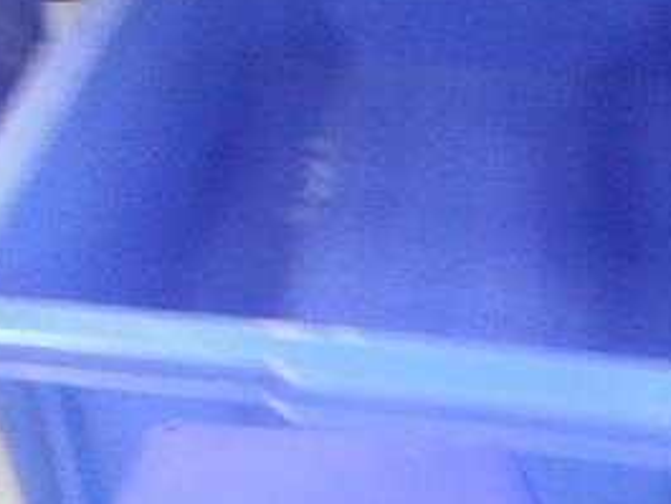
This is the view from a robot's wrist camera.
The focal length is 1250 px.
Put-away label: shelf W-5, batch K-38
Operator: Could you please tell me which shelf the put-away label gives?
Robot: The label gives shelf W-5.
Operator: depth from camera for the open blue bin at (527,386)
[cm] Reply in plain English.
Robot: Maybe 34.3 cm.
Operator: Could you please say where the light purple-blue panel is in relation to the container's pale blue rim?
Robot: The light purple-blue panel is below the pale blue rim.
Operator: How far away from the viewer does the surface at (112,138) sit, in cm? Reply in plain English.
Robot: Approximately 49.1 cm.
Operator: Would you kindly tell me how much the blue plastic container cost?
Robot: I can't tell from a photo.
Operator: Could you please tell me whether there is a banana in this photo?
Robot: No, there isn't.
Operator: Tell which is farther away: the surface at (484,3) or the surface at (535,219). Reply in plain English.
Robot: The surface at (484,3) is farther.
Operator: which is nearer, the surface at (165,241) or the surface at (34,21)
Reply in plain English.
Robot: The surface at (165,241) is nearer the lens.
